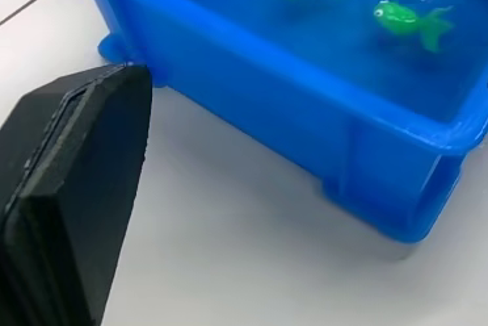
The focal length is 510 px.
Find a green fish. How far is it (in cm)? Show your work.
Location: (396, 17)
Edges: (379, 22), (448, 30)
Apparent size = √((448 - 379)² + (30 - 22)²) = 69 px
Real size ≈ 3.6 cm
Depth = focal length · real size / apparent size = 510 · 3.6 / 69 = 26.6 cm
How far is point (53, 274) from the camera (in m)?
0.061
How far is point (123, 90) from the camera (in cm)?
7.9
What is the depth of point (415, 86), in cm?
23.8
